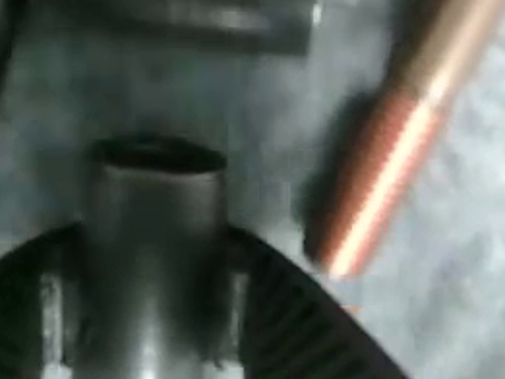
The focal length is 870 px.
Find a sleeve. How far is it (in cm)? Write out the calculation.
Location: (151, 360)
Edges: (75, 281), (218, 293)
Span in the image = √((218 - 75)² + (293 - 281)²) = 144 px
True span ≈ 1.8 cm
Distance from the camera = focal length · true span / span in the image = 870 · 1.8 / 144 = 10.9 cm
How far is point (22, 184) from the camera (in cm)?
11.9
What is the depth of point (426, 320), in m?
0.12
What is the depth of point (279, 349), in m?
0.10
